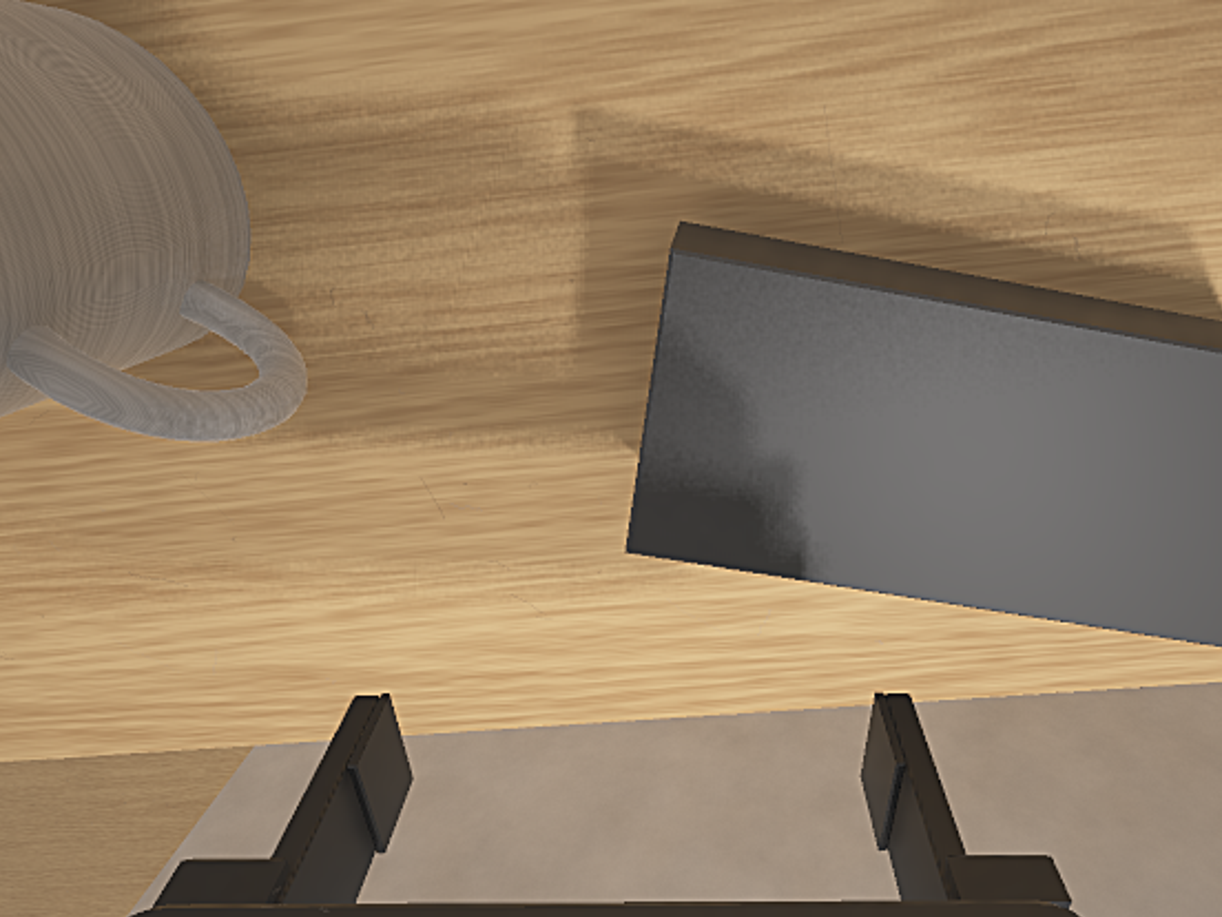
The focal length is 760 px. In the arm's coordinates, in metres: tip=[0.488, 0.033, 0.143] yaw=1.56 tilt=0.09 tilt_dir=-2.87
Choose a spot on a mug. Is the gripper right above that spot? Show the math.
Mug: at (111, 235)
Spot straight below the gripper: (661, 518)
Error right in the picture: about -0.103 m
Error up in the picture: about 0.086 m
Picture right, in the arm's axes = (cos(yaw), sin(yaw)) = (cos(1.56), sin(1.56)) = (0.011, 1.000)
Picture up, in the arm's axes = (-sin(yaw), cos(yaw)) = (-1.000, 0.011)
Move = error right * picture right + error up * picture up = -0.103 * (0.011, 1.000) + 0.086 * (-1.000, 0.011) = (-0.087, -0.102) m
Target = tip + move = (0.488, 0.033) + (-0.087, -0.102) = (0.401, -0.069) m
Distance to move = sqrt((-0.087)^2 + (-0.102)^2) = 0.134 m
Lined up (within 0.02 m)? 0.134 >= 0.02, so no
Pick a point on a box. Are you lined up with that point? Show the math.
Box: at (984, 439)
Spot straight below the gripper: (661, 518)
Error right in the picture: about 0.070 m
Error up in the picture: about 0.047 m
Picture right, in the arm's axes = (cos(yaw), sin(yaw)) = (cos(1.56), sin(1.56)) = (0.011, 1.000)
Picture up, in the arm's axes = (-sin(yaw), cos(yaw)) = (-1.000, 0.011)
Move = error right * picture right + error up * picture up = 0.070 * (0.011, 1.000) + 0.047 * (-1.000, 0.011) = (-0.046, 0.071) m
Target = tip + move = (0.488, 0.033) + (-0.046, 0.071) = (0.442, 0.104) m
Distance to move = sqrt((-0.046)^2 + 0.071^2) = 0.085 m
Lined up (within 0.02 m)? 0.085 >= 0.02, so no
